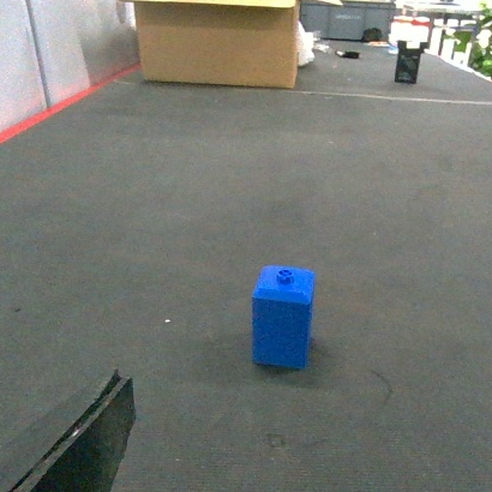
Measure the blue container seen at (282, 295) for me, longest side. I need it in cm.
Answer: 8.2 centimeters.
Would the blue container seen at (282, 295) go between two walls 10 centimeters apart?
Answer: Yes.
